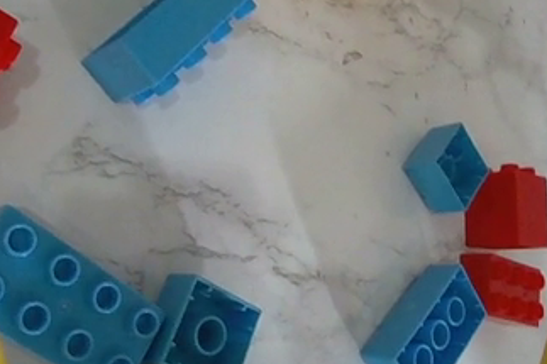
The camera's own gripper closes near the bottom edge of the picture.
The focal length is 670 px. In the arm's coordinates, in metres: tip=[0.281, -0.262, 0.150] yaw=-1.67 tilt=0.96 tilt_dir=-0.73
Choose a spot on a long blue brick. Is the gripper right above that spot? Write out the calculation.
Long blue brick: at (168, 38)
Spot straight below the gripper: (4, 323)
Gap right in the image ≈ 0.042 m
Gap up in the image ≈ 0.092 m
Image right, in the arm's axes = (cos(yaw), sin(yaw)) = (cos(-1.67), sin(-1.67)) = (-0.099, -0.995)
Image up, in the arm's axes = (-sin(yaw), cos(yaw)) = (0.995, -0.099)
Move = gap right × image right + gap up × image up = 0.042 × (-0.099, -0.995) + 0.092 × (0.995, -0.099) = (0.087, -0.051) m
New position = tip + move = (0.281, -0.262) + (0.087, -0.051) = (0.368, -0.313) m
Length of the move = √(0.087² + (-0.051)²) = 0.101 m
Lined up (within 0.02 m)? 0.101 ≥ 0.02, so no
